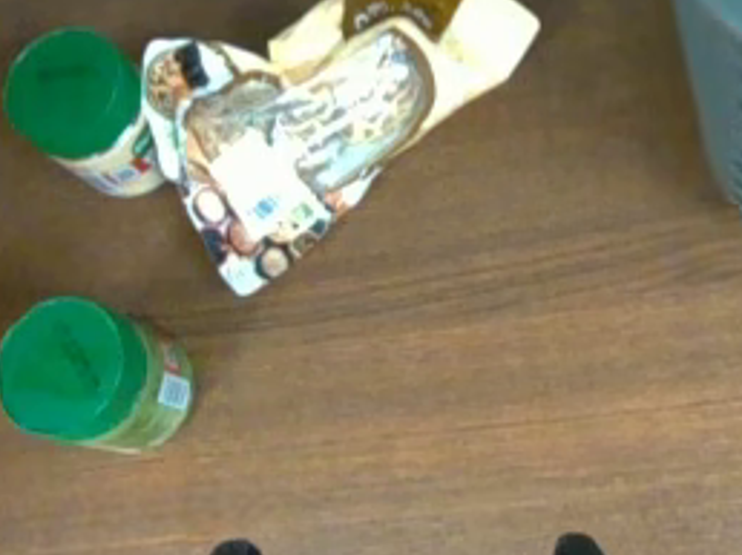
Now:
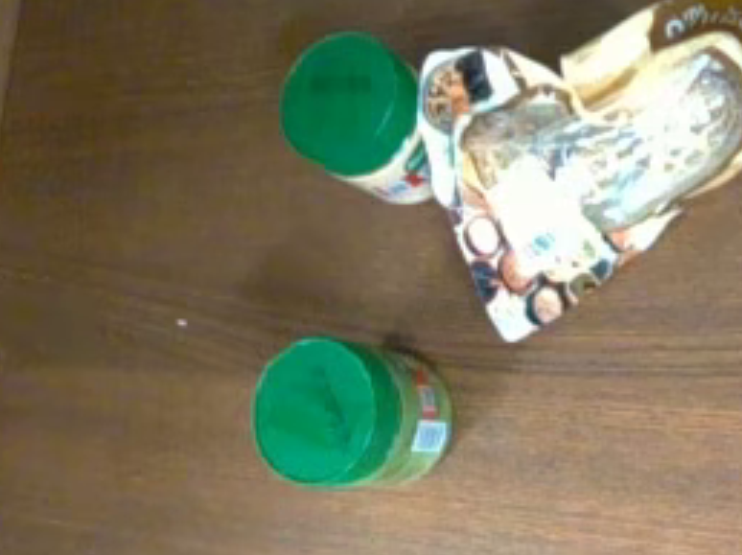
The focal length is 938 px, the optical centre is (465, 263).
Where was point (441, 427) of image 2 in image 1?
[184, 384]
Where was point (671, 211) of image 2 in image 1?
[373, 172]
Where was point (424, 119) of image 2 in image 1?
[148, 104]
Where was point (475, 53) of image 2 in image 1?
[191, 44]
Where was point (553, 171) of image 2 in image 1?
[270, 138]
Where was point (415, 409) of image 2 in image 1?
[159, 363]
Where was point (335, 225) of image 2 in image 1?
[62, 226]
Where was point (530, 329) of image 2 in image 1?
[261, 283]
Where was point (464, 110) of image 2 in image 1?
[184, 96]
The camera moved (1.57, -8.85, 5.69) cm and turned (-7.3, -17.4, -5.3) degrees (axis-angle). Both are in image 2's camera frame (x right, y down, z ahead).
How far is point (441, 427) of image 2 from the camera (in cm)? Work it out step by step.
In image 1: (184, 384)
Lens distortion: small
Corrected for the turn = (184, 384) rotated by (7.3, 17.4, 5.3) degrees = (474, 248)
Shift in y = 248 - 427 = -179 px
Pixels from centre = 248 - 263 = -15 px
Depth = (focal length · move down - pixels from centre · move ahead) / shift = (938 · (-8.85) - (-15) · 5.69) / (-179) = (-8301.3 - (-85.35)) / (-179) = -8215.95 / (-179) = 45.9 cm
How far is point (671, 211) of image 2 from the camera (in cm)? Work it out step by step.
In image 1: (373, 172)
Lens distortion: small
Corrected for the turn = (373, 172) rotated by (7.3, 17.4, 5.3) degrees = (677, 51)
Shift in y = 51 - 211 = -160 px
Pixels from centre = 51 - 263 = -212 px
Depth = (focal length · move down - pixels from centre · move ahead) / shift = (938 · (-8.85) - (-212) · 5.69) / (-160) = (-8301.3 - (-1206.28)) / (-160) = -7095.02 / (-160) = 44.3 cm
